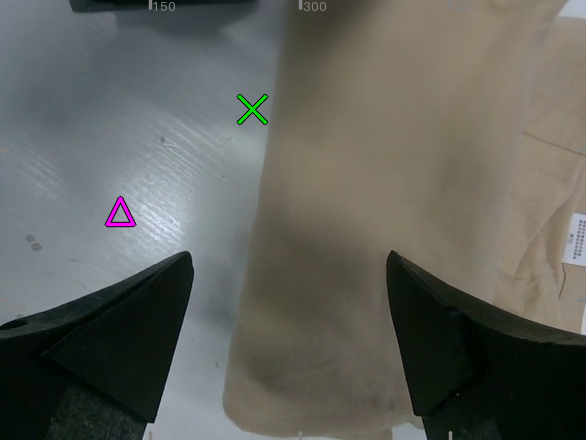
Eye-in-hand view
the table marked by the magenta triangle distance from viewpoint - 18.0 centimeters
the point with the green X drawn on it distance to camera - 18.1 centimeters
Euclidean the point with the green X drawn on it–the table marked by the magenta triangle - 8.4 centimeters
